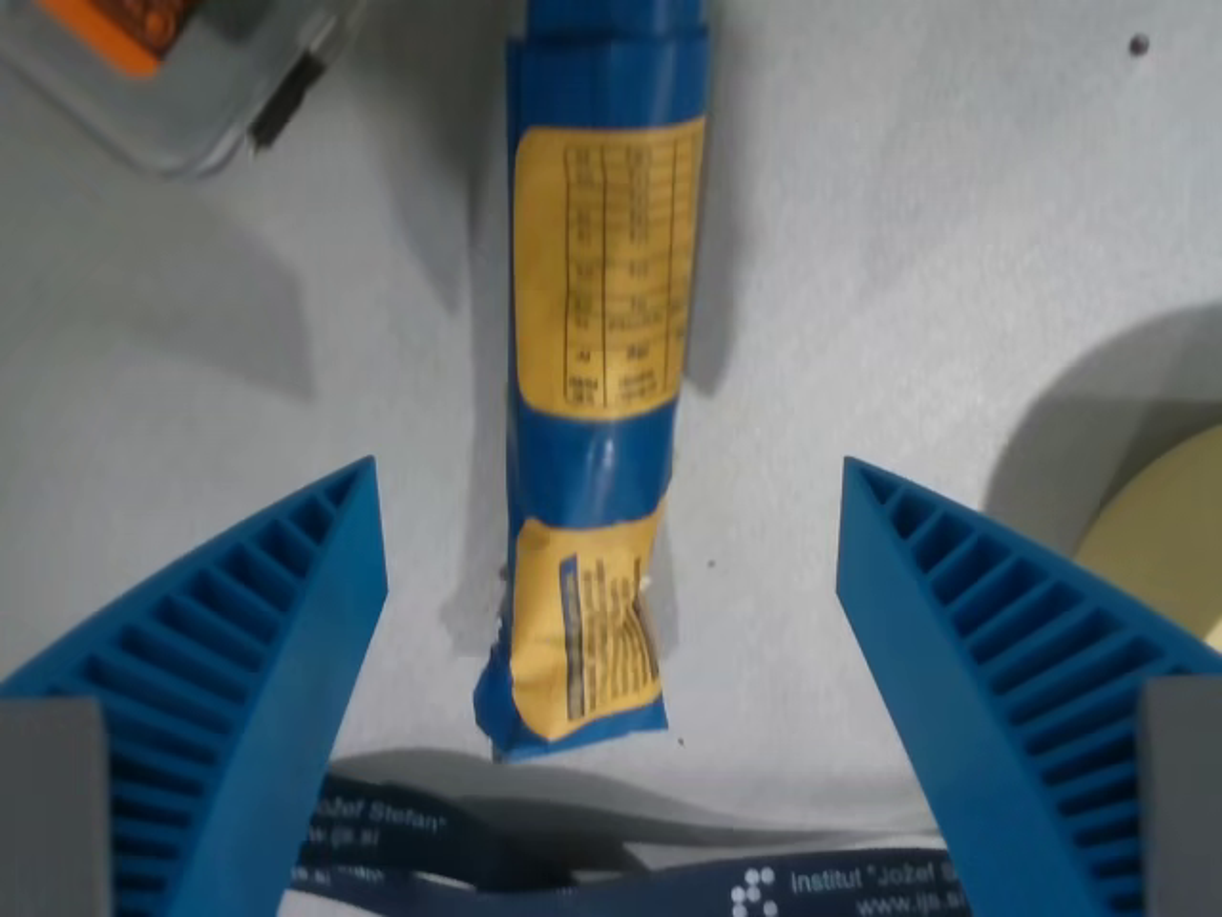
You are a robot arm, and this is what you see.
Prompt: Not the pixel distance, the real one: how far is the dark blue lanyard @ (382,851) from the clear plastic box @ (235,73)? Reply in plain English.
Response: Looks like 16.9 cm.

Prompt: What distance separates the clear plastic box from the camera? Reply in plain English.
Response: 20.1 cm from the camera.

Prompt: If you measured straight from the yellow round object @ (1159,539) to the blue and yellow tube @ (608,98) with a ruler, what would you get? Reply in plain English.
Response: Looks like 13.8 cm.

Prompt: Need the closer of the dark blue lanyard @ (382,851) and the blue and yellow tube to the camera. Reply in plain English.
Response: Closer: the blue and yellow tube

